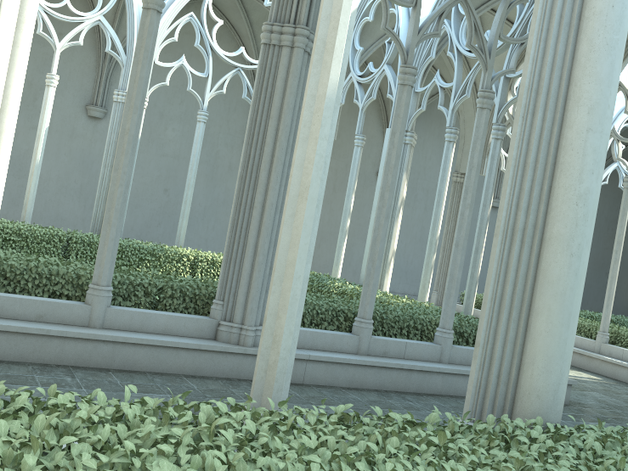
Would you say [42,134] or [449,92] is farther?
[449,92]

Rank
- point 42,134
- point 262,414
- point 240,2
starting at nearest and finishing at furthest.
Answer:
point 262,414, point 42,134, point 240,2

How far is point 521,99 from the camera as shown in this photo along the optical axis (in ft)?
15.0

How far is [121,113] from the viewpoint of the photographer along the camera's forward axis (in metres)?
16.2

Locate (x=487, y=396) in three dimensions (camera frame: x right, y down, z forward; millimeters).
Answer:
(1039, 967, 4546)

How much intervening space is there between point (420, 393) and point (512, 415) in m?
5.15

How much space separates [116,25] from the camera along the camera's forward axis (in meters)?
19.6

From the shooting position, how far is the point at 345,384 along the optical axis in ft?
29.9

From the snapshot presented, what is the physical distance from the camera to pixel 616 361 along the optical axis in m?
14.7

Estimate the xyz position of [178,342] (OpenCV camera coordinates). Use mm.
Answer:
(-1446, 1144, 8090)

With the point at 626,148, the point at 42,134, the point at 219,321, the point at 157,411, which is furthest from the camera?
the point at 626,148

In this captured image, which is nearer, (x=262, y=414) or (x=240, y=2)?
(x=262, y=414)

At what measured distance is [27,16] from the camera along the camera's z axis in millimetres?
3260

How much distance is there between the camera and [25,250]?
14.7 m

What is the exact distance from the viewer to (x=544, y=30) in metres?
4.55

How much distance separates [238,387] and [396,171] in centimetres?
340

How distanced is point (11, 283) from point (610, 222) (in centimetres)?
2547

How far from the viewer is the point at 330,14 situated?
3.93 m

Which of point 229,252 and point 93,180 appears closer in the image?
point 229,252

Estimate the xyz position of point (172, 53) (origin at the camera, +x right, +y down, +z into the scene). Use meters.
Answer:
(-3.94, -5.07, 20.89)

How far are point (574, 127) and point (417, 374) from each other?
18.6ft

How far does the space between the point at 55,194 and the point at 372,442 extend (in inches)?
709

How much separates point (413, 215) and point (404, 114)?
51.0 feet
